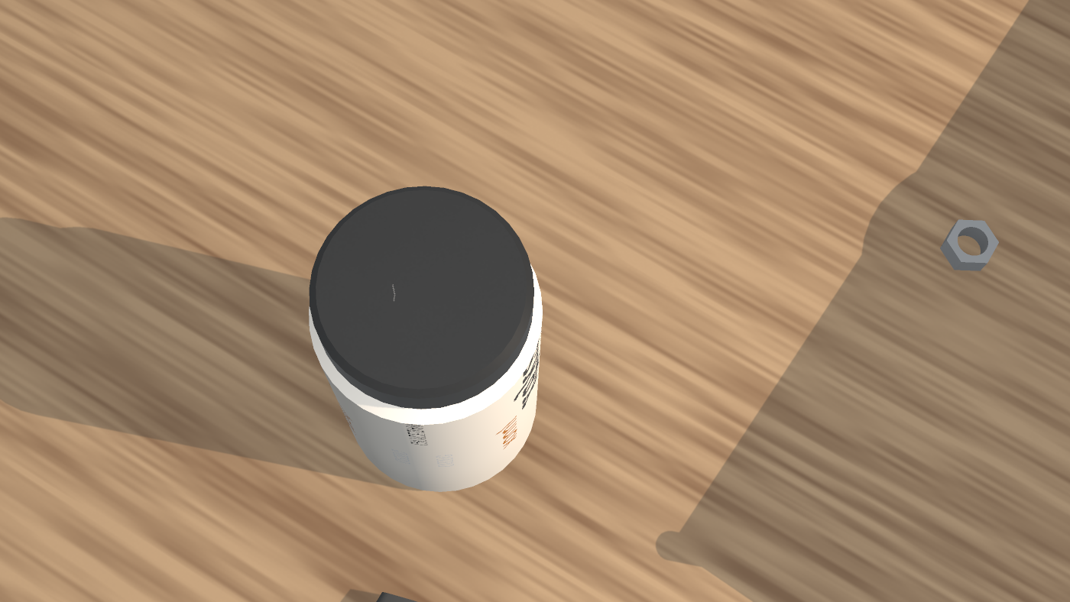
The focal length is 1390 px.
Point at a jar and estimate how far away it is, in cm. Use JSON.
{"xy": [429, 334], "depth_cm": 35.9}
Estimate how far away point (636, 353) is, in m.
0.48
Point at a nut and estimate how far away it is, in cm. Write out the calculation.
Position in the image: (978, 235)
Edge pixels: (955, 270), (983, 220)
Span in the image = √((983 - 955)² + (270 - 220)²) = 57 px
Actual span ≈ 2.0 cm
Depth = focal length · actual span / span in the image = 1390 · 2.0 / 57 = 48.8 cm
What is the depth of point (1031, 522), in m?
0.47
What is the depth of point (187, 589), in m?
0.46
